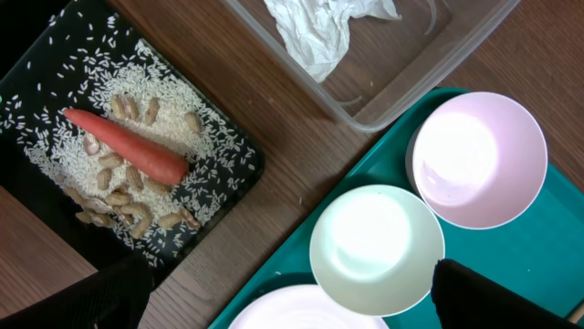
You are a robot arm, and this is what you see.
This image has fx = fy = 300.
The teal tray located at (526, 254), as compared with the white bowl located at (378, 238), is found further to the right in the image.
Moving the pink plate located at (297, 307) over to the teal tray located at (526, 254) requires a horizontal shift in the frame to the right.
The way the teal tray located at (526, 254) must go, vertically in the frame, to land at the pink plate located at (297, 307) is down.
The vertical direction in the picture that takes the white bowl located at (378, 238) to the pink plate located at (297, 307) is down.
